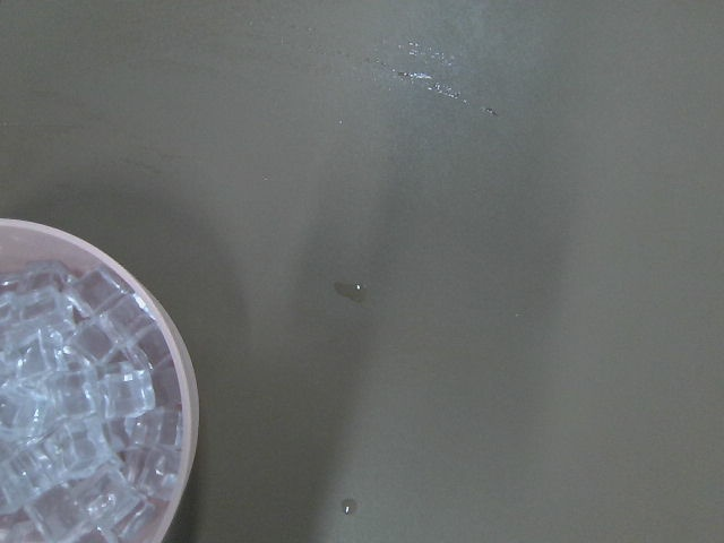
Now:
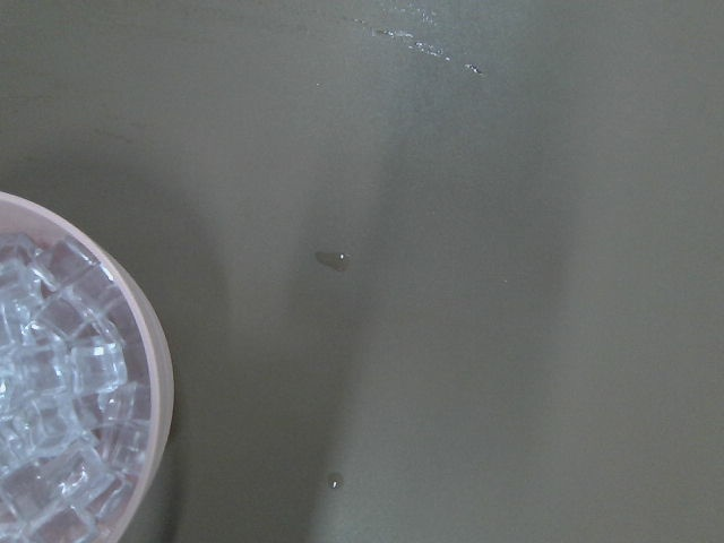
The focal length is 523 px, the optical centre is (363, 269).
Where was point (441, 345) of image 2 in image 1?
[454, 376]
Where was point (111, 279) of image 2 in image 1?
[142, 309]
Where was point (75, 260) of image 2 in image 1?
[106, 288]
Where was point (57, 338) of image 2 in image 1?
[87, 363]
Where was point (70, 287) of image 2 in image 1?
[104, 315]
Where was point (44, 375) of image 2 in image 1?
[75, 398]
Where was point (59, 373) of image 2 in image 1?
[89, 397]
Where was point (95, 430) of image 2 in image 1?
[120, 452]
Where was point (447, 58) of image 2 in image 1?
[464, 100]
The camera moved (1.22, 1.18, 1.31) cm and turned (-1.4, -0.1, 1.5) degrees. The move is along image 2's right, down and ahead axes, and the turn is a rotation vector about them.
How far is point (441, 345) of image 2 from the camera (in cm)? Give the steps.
In image 1: (454, 376)
Lens distortion: small
With the camera's turn undone = (454, 376) rotated by (1.4, 0.1, -1.5) degrees = (457, 360)
Parallax in x = 457 - 441 = 16 px
Pixels from centre = 457 - 363 = 94 px
Depth = (focal length * move right - pixels from centre * move ahead) / parallax = (523 * 1.22 - 94 * 1.31) / 16 = (638.06 - 123.14) / 16 = 514.92 / 16 = 32.2 cm
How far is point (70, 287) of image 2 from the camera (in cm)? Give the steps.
In image 1: (104, 315)
Lens distortion: small
With the camera's turn undone = (104, 315) rotated by (1.4, 0.1, -1.5) degrees = (107, 309)
Parallax in x = 107 - 70 = 37 px
Pixels from centre = 107 - 363 = -256 px
Depth = (focal length * move right - pixels from centre * move ahead) / parallax = (523 * 1.22 - (-256) * 1.31) / 37 = (638.06 - (-335.36)) / 37 = 973.42 / 37 = 26.3 cm
